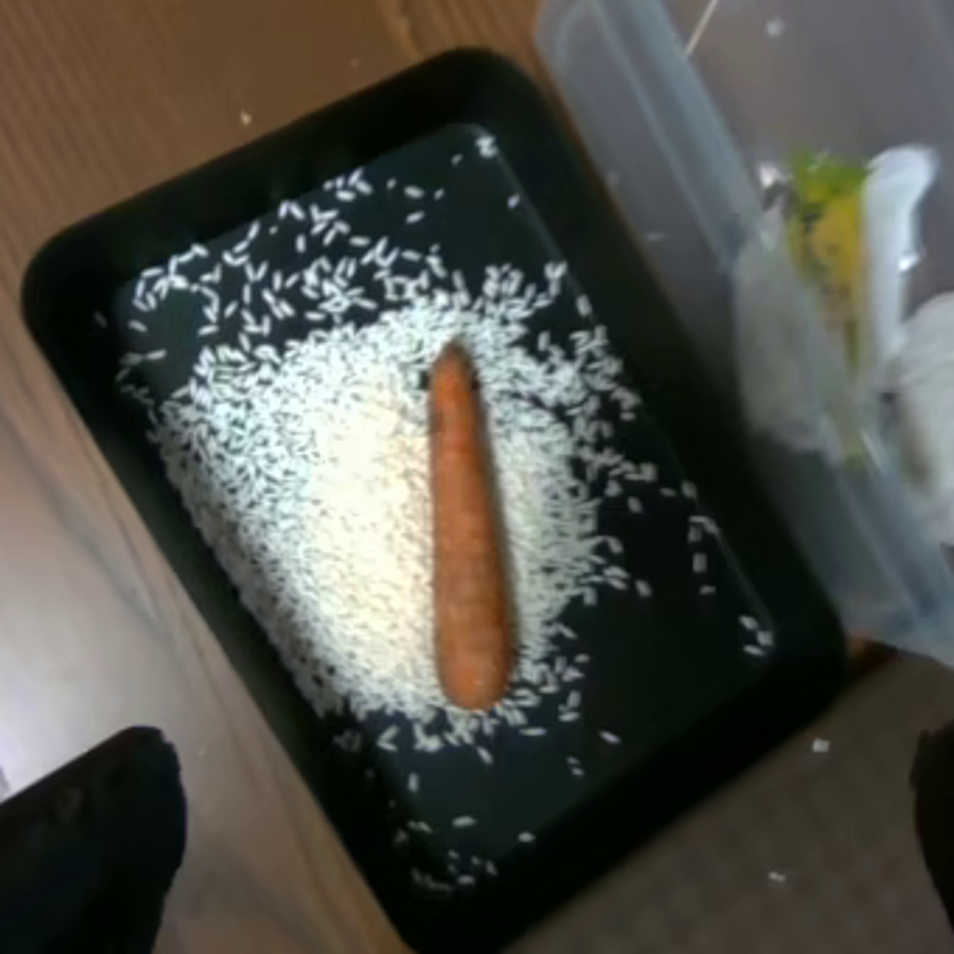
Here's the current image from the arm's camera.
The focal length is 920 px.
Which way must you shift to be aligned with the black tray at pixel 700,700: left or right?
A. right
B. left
A. right
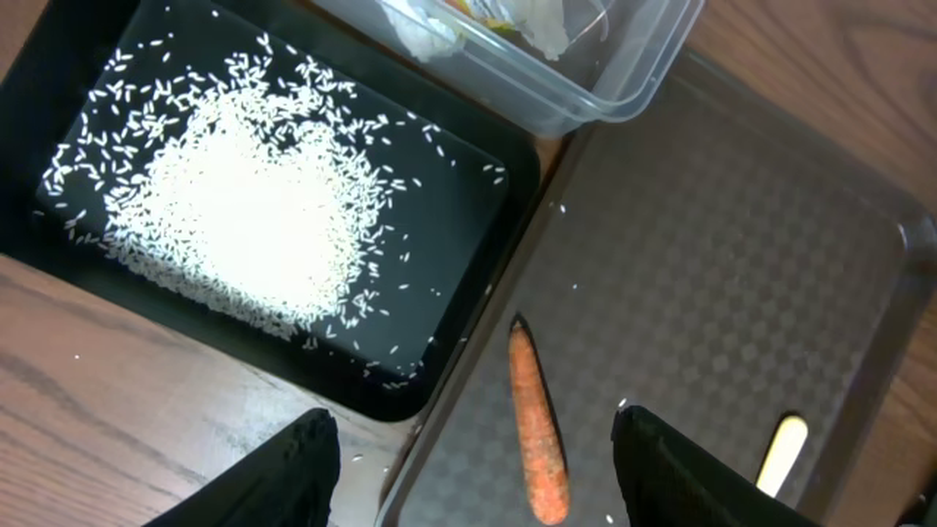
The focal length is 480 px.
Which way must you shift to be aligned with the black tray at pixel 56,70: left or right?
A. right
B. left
B. left
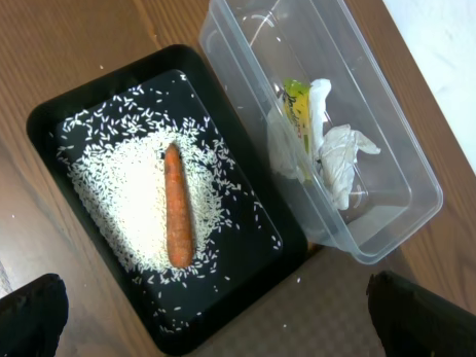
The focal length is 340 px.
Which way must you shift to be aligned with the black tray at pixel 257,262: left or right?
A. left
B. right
B. right
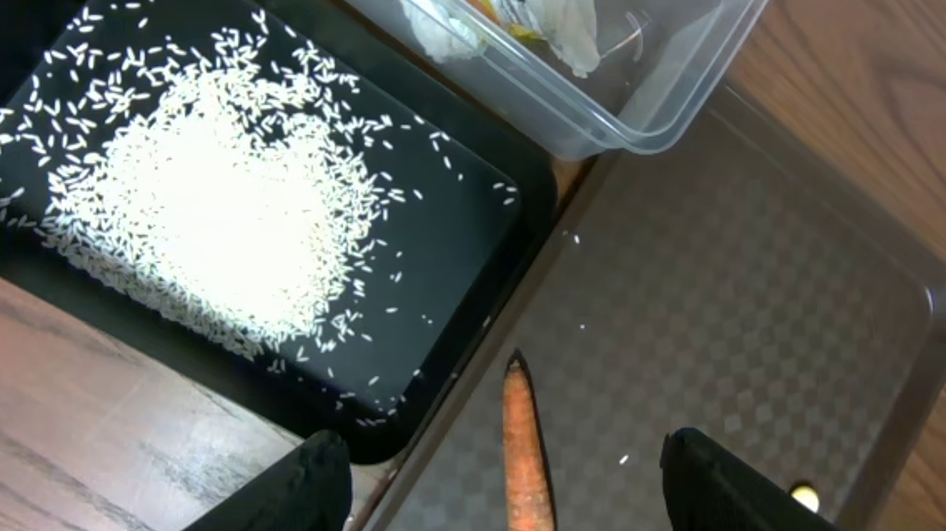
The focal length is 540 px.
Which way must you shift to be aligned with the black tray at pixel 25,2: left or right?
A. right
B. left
B. left
